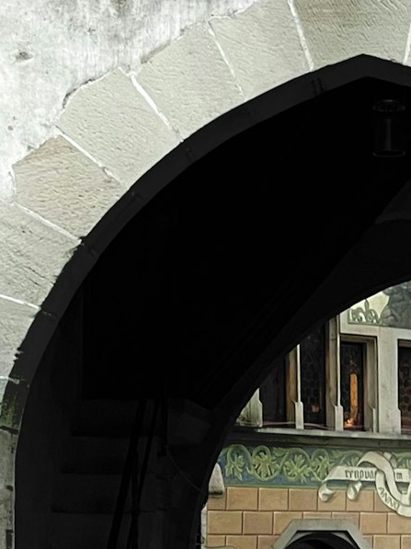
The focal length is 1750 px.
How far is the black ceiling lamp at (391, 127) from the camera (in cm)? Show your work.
Endpoints: (389, 97), (389, 158)
True span ≈ 31.3 cm
Span in the image = 158 − 97 = 61 px
Depth = focal length × true span ÷ span in the image = 1750 × 31.3 ÷ 61 = 898.0 cm
